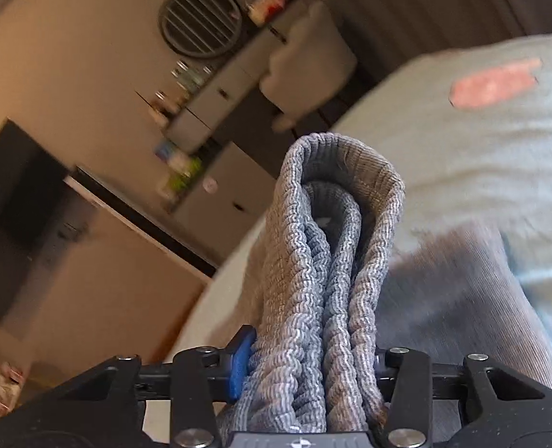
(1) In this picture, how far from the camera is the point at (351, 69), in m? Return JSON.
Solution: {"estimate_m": 1.44}
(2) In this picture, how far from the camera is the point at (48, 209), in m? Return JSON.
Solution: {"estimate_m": 1.63}
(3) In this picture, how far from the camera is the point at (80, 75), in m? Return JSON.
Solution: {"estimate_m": 1.58}
